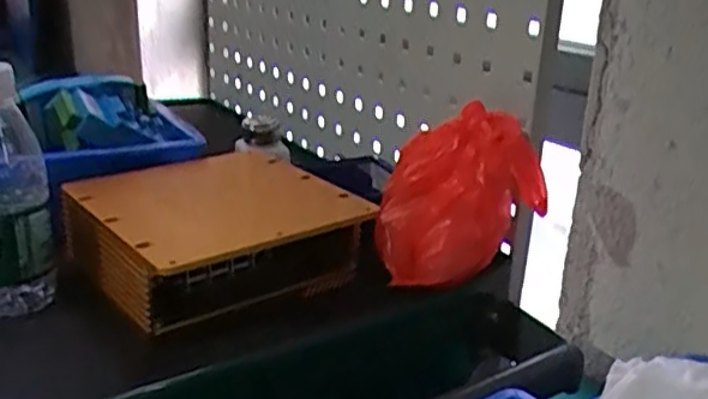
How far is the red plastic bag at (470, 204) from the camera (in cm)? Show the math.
Edge pixels: (465, 104), (465, 279)
Real span ~ 14.0 cm
Span in pixels = 279 - 104 = 175 px
Focal length ~ 730 px
Distance = focal length * real span / span in pixels = 730 * 14.0 / 175 = 58.4 cm
